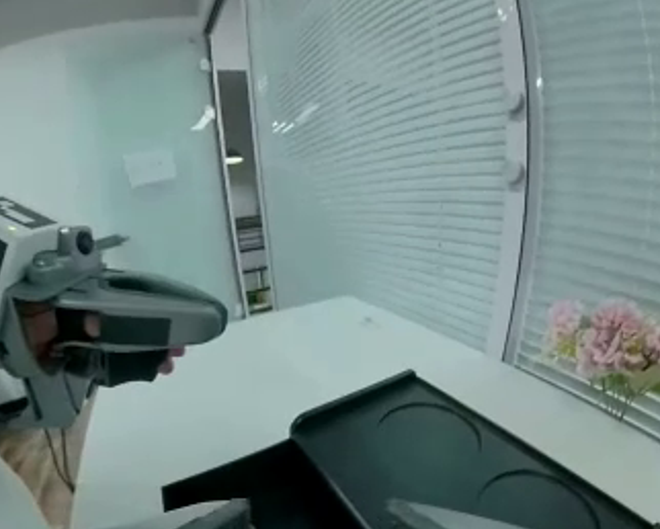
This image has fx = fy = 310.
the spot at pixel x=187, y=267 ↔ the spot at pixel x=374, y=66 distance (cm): 179
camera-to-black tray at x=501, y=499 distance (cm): 15
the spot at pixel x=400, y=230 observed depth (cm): 65
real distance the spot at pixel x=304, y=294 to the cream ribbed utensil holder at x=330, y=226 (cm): Not found.
